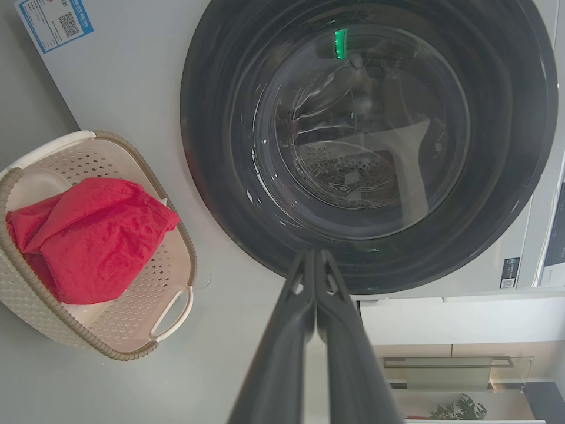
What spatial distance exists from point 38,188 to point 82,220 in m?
0.111

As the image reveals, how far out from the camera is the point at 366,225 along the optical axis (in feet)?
1.554

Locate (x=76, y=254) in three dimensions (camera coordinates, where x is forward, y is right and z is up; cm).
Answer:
(30.8, -21.1, -4.4)

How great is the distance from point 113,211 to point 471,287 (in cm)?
56.6

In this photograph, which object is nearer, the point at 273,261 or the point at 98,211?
the point at 98,211

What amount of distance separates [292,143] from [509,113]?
291 mm

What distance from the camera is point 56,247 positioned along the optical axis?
0.981ft

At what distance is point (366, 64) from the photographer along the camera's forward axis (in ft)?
1.269

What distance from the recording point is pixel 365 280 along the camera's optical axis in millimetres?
459

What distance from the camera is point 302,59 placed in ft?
1.301

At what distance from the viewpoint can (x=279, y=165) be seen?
18.65 inches

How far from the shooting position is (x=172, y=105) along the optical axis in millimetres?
426

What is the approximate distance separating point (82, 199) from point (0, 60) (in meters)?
0.271

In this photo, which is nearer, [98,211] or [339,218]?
[98,211]

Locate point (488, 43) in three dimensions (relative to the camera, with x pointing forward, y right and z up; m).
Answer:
(0.296, 0.226, 0.187)

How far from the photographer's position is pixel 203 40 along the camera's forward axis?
1.181ft

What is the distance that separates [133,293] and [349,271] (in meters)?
0.337

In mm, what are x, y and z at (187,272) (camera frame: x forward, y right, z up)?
(446, -143, -93)

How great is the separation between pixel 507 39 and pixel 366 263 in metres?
0.344

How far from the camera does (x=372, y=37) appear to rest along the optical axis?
1.192ft
